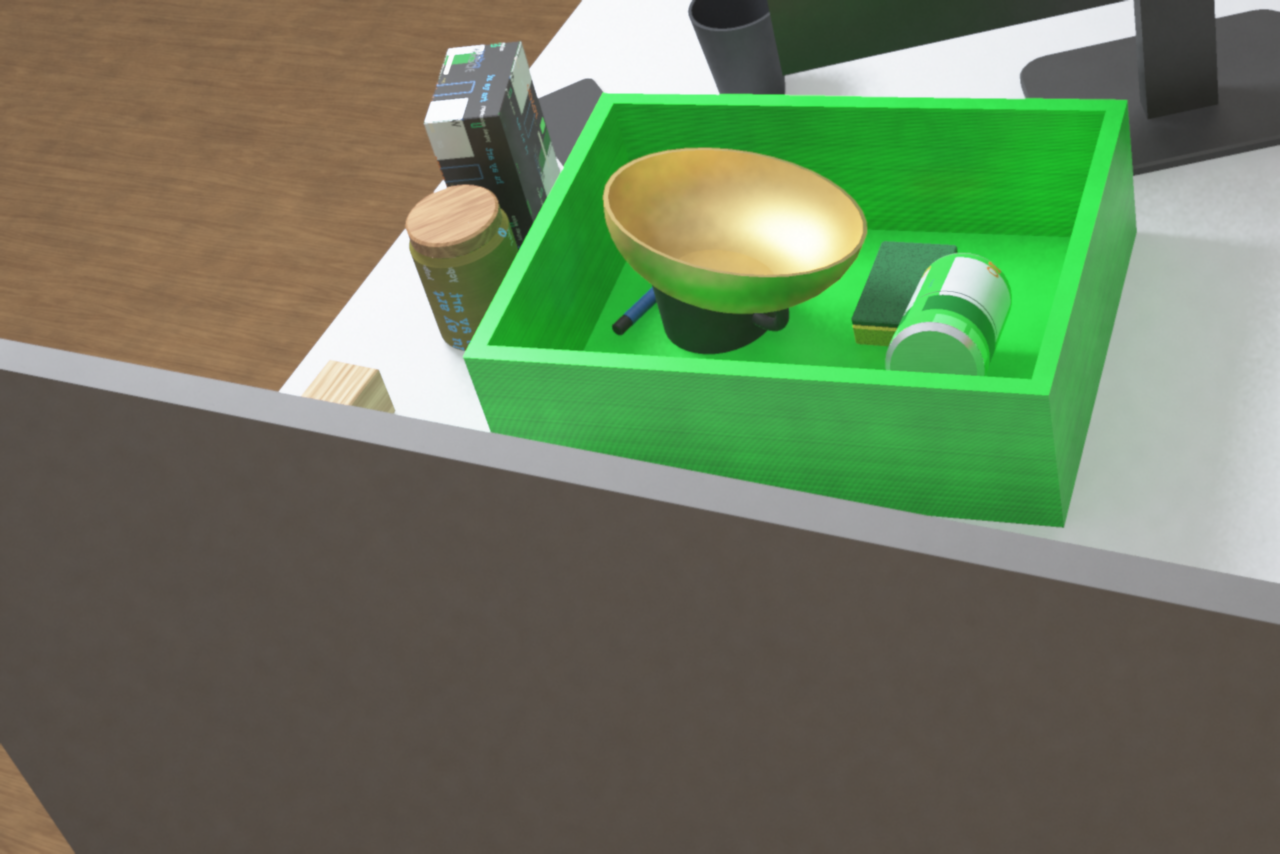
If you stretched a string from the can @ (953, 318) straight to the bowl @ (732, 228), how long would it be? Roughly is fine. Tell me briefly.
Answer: Measured in 3D, the distance from the can @ (953, 318) to the bowl @ (732, 228) is 21 cm.
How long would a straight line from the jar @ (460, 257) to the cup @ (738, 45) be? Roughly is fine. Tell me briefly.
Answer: Measured point to point, the jar @ (460, 257) and the cup @ (738, 45) are 32 cm apart.
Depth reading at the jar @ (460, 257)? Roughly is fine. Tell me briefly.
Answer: In this image, the depth of the jar @ (460, 257) is roughly 158 cm.
